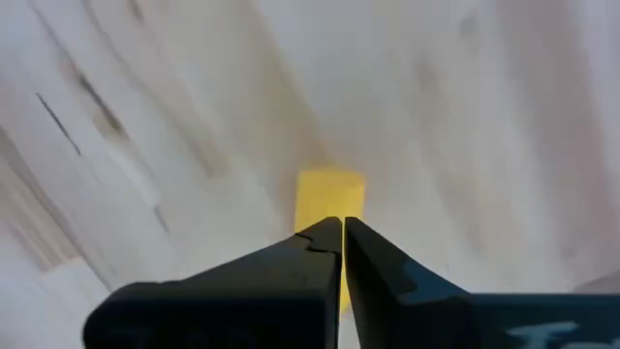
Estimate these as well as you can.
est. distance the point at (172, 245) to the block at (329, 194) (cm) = 8.1
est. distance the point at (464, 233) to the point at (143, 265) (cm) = 16.3
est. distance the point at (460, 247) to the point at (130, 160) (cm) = 16.7
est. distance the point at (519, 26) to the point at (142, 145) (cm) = 17.3
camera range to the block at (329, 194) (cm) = 14.9
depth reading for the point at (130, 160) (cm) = 14.1
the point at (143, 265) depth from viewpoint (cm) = 15.6
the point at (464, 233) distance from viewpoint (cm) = 16.0
